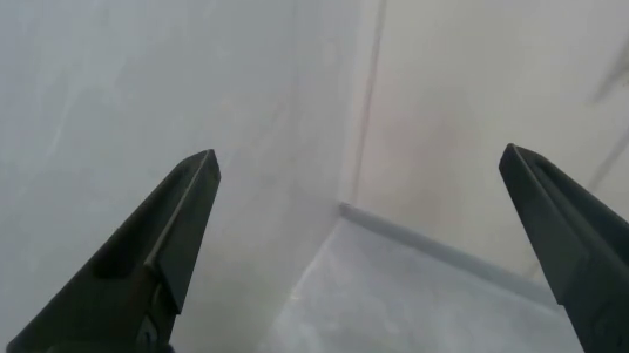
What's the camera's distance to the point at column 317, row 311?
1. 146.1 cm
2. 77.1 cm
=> 2.
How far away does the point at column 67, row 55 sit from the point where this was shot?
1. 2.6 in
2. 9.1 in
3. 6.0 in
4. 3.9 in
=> 2.
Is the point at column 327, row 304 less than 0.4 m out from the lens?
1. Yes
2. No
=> 2.
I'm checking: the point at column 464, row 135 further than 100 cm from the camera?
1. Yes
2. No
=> 2.
